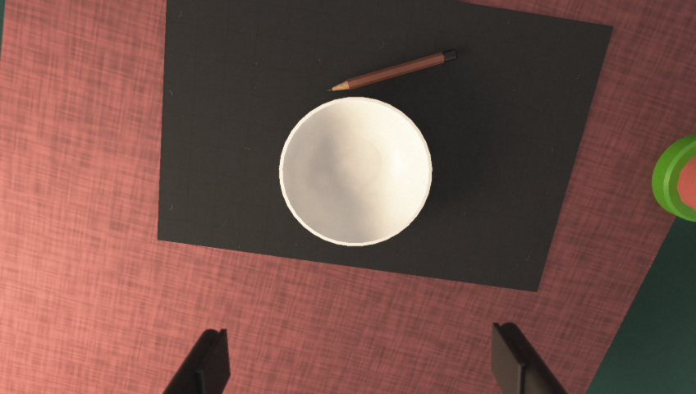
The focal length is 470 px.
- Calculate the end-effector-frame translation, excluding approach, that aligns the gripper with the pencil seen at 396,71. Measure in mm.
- 40 millimetres right / 116 millimetres up
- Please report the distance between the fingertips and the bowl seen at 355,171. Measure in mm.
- roughly 328 millimetres
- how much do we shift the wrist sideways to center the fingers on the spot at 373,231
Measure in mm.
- 19 millimetres right
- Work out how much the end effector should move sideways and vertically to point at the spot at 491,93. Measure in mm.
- 135 millimetres right / 95 millimetres up
